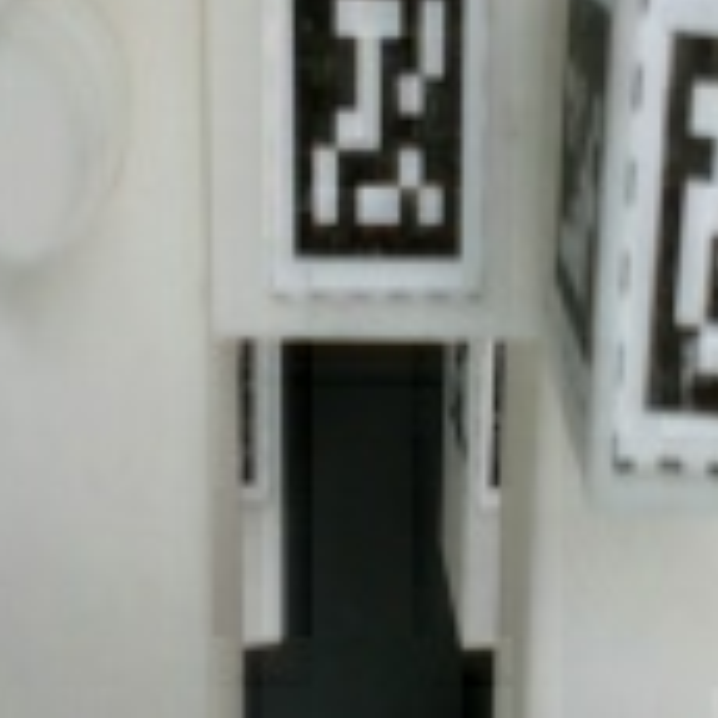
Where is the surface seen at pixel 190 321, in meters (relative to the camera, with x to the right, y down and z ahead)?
(-0.019, -0.002, 0.116)

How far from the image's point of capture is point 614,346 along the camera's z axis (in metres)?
0.085

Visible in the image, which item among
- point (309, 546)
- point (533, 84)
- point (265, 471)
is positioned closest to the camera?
point (533, 84)

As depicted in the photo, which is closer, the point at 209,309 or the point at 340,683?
the point at 209,309

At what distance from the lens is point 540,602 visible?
0.399ft

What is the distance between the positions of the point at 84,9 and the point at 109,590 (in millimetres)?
39

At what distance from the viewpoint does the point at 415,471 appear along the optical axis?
0.229 m

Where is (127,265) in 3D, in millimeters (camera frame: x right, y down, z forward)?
(-26, -6, 115)

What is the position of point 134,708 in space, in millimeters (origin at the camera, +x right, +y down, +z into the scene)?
(-27, 24, 124)

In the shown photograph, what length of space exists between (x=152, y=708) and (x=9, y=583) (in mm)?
18

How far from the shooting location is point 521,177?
0.112 metres

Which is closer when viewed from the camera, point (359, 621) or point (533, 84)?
point (533, 84)

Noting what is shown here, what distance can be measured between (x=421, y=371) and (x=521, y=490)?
9.6 cm

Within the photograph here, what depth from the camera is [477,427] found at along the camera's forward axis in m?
0.192

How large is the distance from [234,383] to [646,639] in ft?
0.191

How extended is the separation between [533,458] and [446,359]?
0.102 meters

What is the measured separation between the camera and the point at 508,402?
0.454 ft

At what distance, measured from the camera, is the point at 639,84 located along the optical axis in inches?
3.20

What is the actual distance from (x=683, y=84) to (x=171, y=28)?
5.6 cm

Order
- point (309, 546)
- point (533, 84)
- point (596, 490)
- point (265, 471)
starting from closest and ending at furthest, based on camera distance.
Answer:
point (596, 490) < point (533, 84) < point (265, 471) < point (309, 546)

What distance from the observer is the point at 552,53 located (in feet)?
0.355

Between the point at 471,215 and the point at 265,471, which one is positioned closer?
the point at 471,215

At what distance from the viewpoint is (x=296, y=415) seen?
227 millimetres
